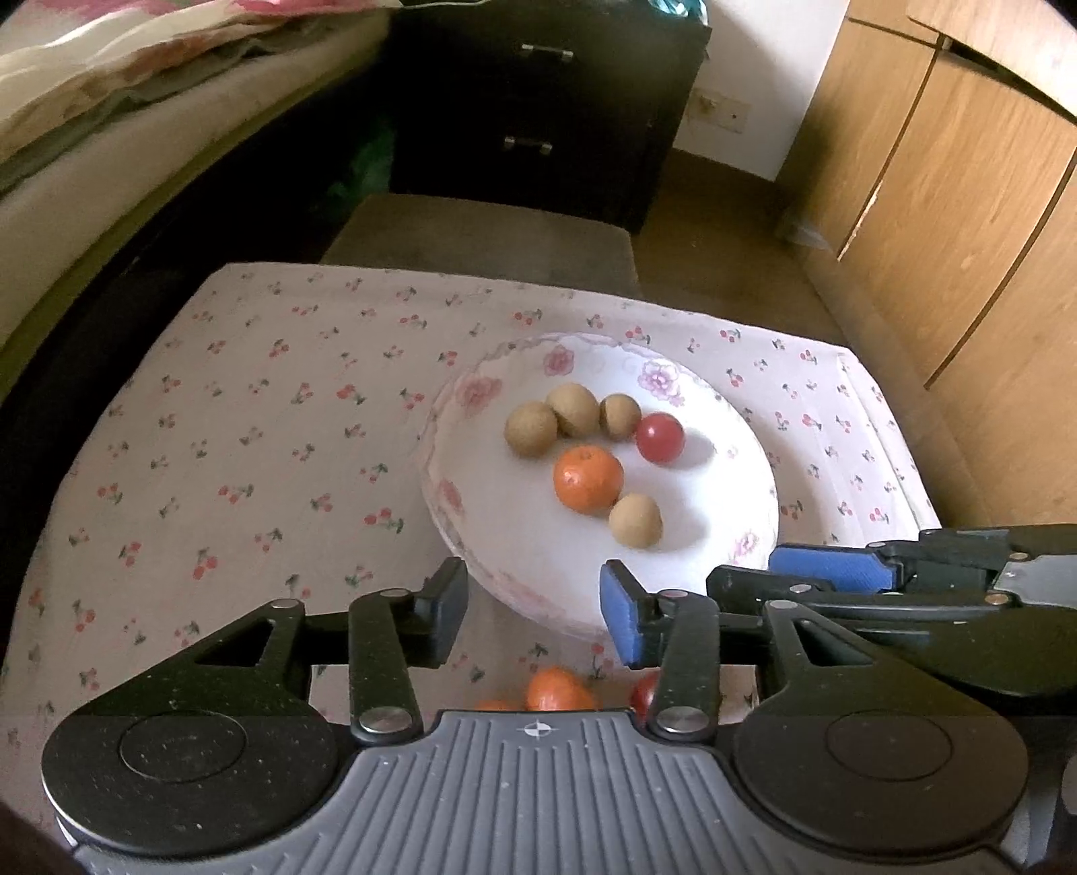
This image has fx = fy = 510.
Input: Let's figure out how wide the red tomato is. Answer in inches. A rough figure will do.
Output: The width of the red tomato is 1 inch.
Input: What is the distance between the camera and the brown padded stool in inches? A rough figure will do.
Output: From the look of it, the brown padded stool is 17 inches from the camera.
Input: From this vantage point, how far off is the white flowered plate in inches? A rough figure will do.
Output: The white flowered plate has a depth from the camera of 9 inches.
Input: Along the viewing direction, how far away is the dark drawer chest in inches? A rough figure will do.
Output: The distance from the camera to the dark drawer chest is 30 inches.
